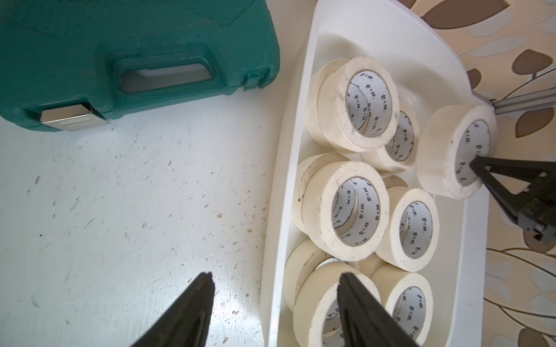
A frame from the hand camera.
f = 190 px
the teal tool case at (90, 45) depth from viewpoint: 15 centimeters.
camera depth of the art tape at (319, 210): 22 centimeters.
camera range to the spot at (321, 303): 22 centimeters.
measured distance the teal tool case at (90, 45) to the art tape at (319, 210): 24 centimeters.
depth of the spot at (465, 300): 49 centimeters.
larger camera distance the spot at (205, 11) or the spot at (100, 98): The spot at (205, 11).
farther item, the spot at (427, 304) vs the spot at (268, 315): The spot at (427, 304).
